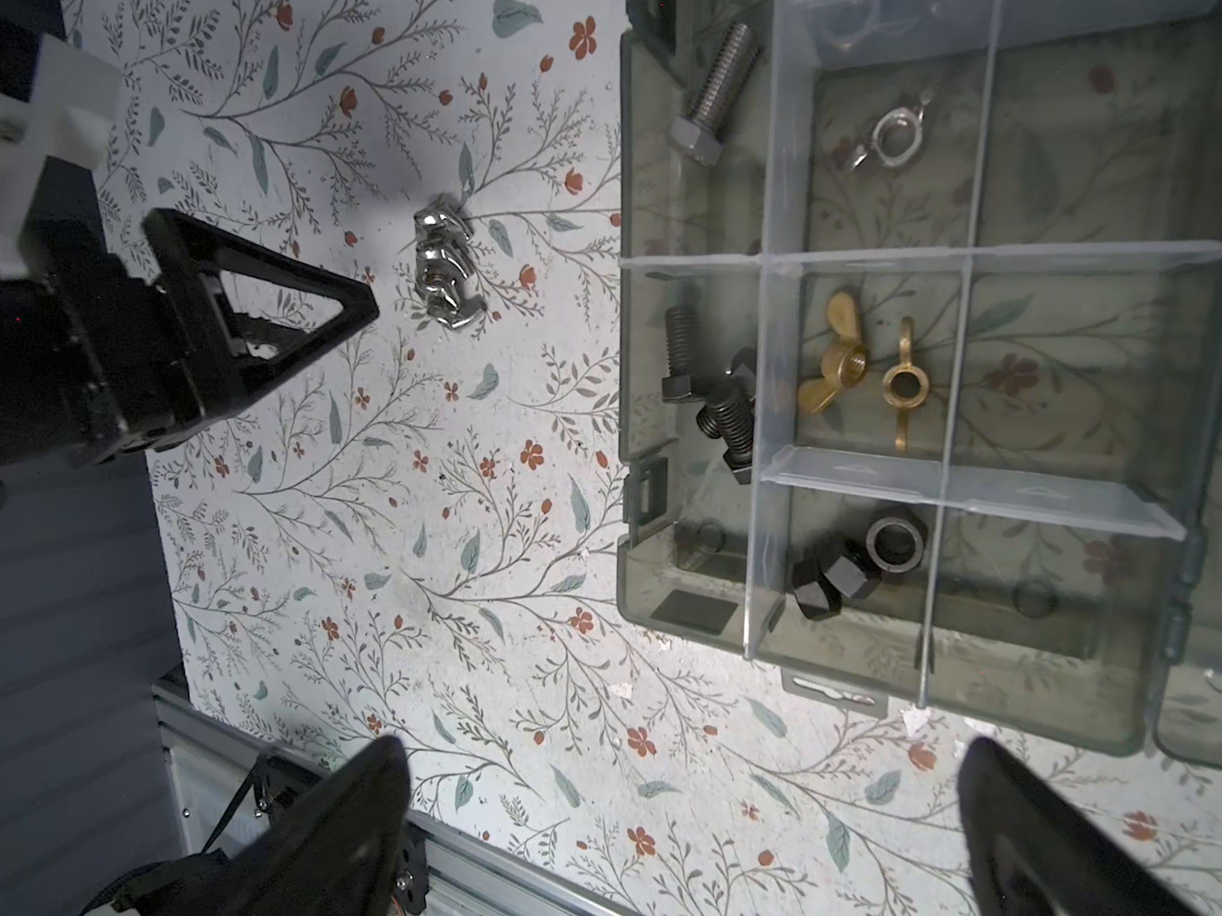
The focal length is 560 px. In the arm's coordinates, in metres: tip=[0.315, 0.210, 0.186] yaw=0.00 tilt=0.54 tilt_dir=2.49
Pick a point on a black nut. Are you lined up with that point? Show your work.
Black nut: pixel (815, 595)
Where the gripper would land: (848, 515)
Gap right in the image ≈ -0.009 m
Gap up in the image ≈ -0.028 m
Image right, in the arm's axes = (cos(yaw), sin(yaw)) = (cos(0.00), sin(0.00)) = (1.000, 0.000)
Image up, in the arm's axes = (-sin(yaw), cos(yaw)) = (0.000, 1.000)
Move = gap right × image right + gap up × image up = -0.009 × (1.000, 0.000) + (-0.028) × (0.000, 1.000) = (-0.009, -0.028) m
New position = tip + move = (0.315, 0.210) + (-0.009, -0.028) = (0.306, 0.182) m
Length of the move = √((-0.009)² + (-0.028)²) = 0.029 m
Lined up (within 0.02 m)? 0.029 ≥ 0.02, so no
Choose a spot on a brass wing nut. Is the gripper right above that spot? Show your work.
Brass wing nut: pixel (847, 351)
Where the gripper would land: (848, 515)
Gap right in the image ≈ 0.001 m
Gap up in the image ≈ 0.068 m
Image right, in the arm's axes = (cos(yaw), sin(yaw)) = (cos(0.00), sin(0.00)) = (1.000, 0.000)
Image up, in the arm's axes = (-sin(yaw), cos(yaw)) = (0.000, 1.000)
Move = gap right × image right + gap up × image up = 0.001 × (1.000, 0.000) + 0.068 × (0.000, 1.000) = (0.001, 0.068) m
New position = tip + move = (0.315, 0.210) + (0.001, 0.068) = (0.316, 0.278) m
Length of the move = √(0.001² + 0.068²) = 0.068 m
Lined up (within 0.02 m)? 0.068 ≥ 0.02, so no
